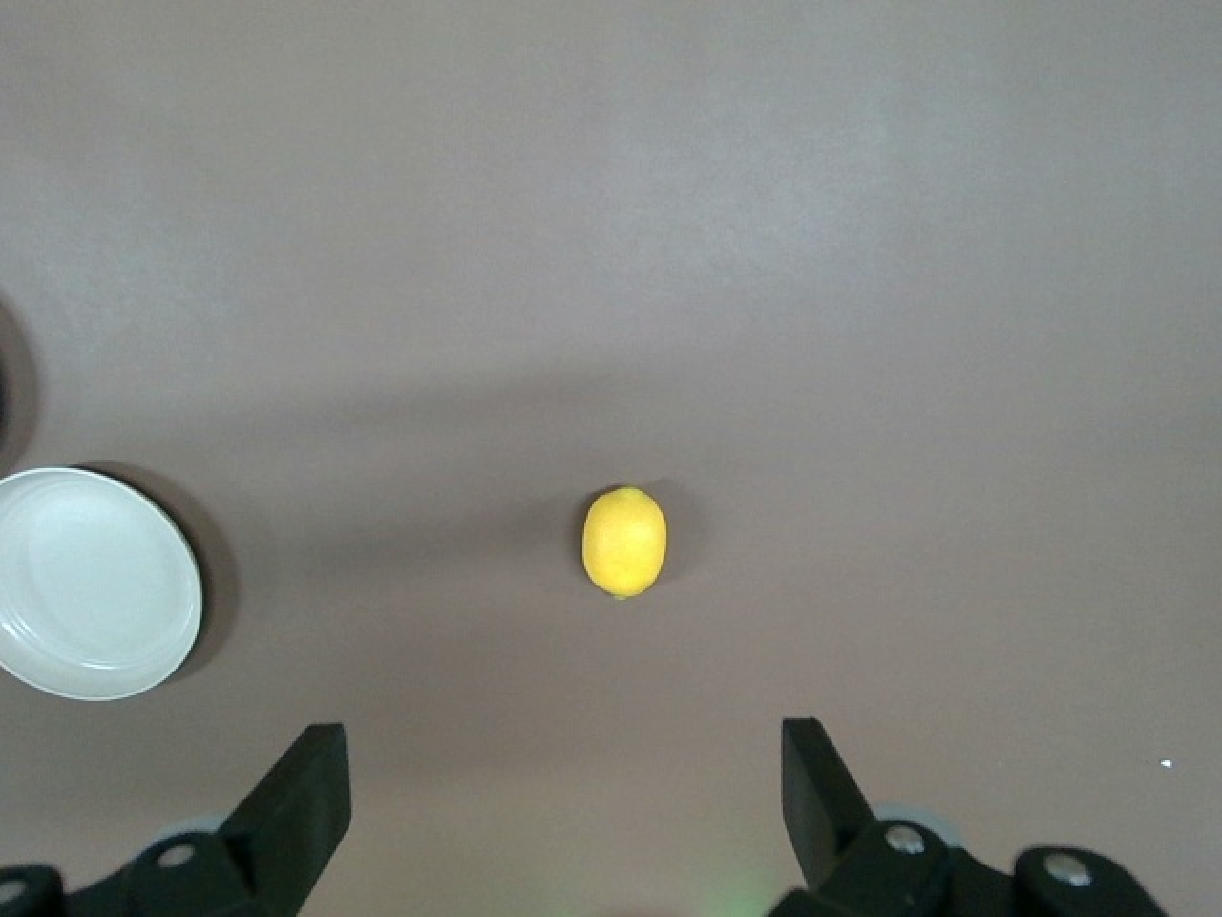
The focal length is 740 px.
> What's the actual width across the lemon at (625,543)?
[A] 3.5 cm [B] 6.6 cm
[B] 6.6 cm
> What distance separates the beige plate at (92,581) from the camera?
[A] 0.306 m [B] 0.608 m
[B] 0.608 m
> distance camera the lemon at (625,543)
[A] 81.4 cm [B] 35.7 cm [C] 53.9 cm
[C] 53.9 cm
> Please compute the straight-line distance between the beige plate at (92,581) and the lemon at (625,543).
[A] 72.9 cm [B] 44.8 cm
[B] 44.8 cm
